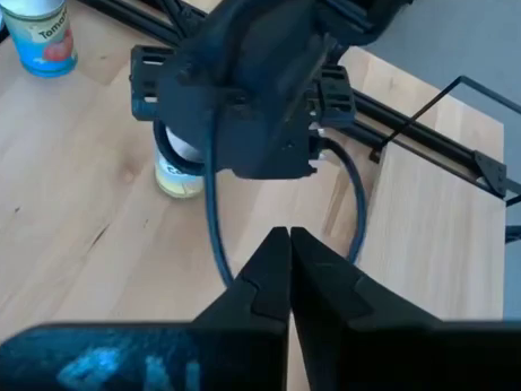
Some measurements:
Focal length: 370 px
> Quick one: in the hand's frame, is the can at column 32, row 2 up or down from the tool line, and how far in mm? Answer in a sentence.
Nudge it 101mm up.
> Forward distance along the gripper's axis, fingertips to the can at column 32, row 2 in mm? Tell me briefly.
323mm more.
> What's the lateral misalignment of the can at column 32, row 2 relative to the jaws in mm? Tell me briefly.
Roughly 237mm left.
